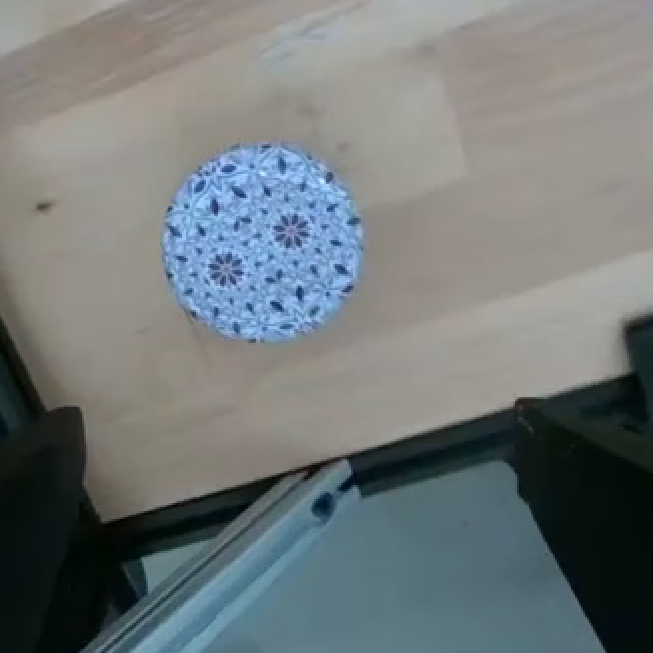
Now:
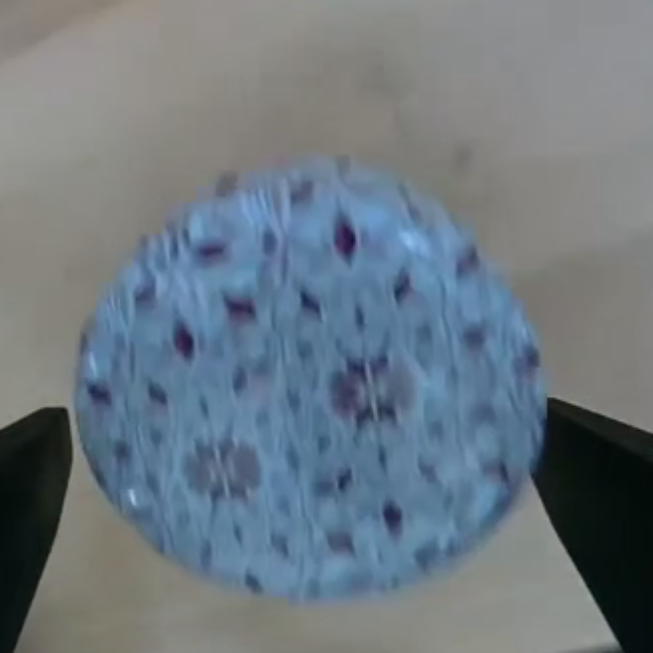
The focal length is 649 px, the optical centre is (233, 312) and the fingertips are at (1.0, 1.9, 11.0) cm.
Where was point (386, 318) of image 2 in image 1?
[297, 198]
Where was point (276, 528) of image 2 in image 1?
[248, 299]
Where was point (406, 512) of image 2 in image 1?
[305, 290]
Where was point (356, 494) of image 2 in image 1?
[284, 281]
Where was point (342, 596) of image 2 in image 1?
[276, 334]
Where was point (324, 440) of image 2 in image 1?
[271, 255]
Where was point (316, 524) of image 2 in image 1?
[266, 296]
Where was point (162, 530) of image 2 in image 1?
[197, 300]
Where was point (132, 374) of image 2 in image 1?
[190, 221]
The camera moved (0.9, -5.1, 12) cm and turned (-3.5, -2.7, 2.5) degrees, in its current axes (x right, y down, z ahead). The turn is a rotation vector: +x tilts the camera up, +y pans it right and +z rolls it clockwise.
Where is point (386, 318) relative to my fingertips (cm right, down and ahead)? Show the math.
Same point in image 1: (297, 198)
Lens distortion: small
Corrected for the turn = (297, 198) rotated by (3.5, 2.7, -2.5) degrees = (323, 152)
Disparity in y = 152 − 318 = -166 px
Pixels from centre = 152 − 312 = -160 px
Depth = (focal length × move down − pixels from centre × move ahead) ÷ disparity = (649 × (-5.1) − (-160) × 12) ÷ (-166) = (-3309.9 − (-1920)) ÷ (-166) = -1389.9 ÷ (-166) = 8.4 cm
Right of the camera = (x − centre x) × depth ÷ focal length = (386 − 233) × 8.4 ÷ 649 = 2.0 cm
Down from the camera = (y − centre y) × depth ÷ focal length = (318 − 312) × 8.4 ÷ 649 = 0.1 cm
From the fingertips = (right, down, depth) − fingertips = (2.0, 0.1, 8.4) − (1.0, 1.9, 11.0) = (1.0, -1.8, -2.6) cm
If I closed now, would that point be between the fingertips? no
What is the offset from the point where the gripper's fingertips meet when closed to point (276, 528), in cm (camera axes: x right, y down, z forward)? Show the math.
Same point in image 1: (248, 299)
Lens distortion: small
Corrected for the turn = (248, 299) rotated by (3.5, 2.7, -2.5) degrees = (277, 258)
Disparity in y = 258 − 528 = -270 px
Pixels from centre = 258 − 312 = -54 px
Depth = (focal length × move down − pixels from centre × move ahead) ÷ disparity = (649 × (-5.1) − (-54) × 12) ÷ (-270) = (-3309.9 − (-648)) ÷ (-270) = -2661.9 ÷ (-270) = 9.9 cm
Right of the camera = (x − centre x) × depth ÷ focal length = (276 − 233) × 9.9 ÷ 649 = 0.7 cm
Down from the camera = (y − centre y) × depth ÷ focal length = (528 − 312) × 9.9 ÷ 649 = 3.3 cm
From the fingertips = (right, down, depth) − fingertips = (0.7, 3.3, 9.9) − (1.0, 1.9, 11.0) = (-0.3, 1.4, -1.1) cm
If I closed now, would that point be between the fingertips? yes
